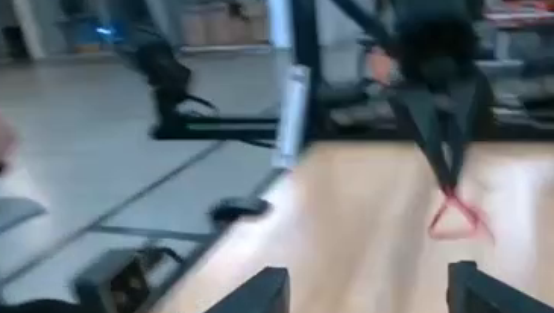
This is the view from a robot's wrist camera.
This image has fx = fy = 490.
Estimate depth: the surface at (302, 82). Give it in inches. 26.4 in.
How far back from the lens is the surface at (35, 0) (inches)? 191.2 in.
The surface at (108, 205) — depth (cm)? 255.1 cm.
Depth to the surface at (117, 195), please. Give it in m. 2.661 m.
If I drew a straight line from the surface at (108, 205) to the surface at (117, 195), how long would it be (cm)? 12.0 cm.
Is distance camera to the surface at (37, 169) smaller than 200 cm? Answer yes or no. No.
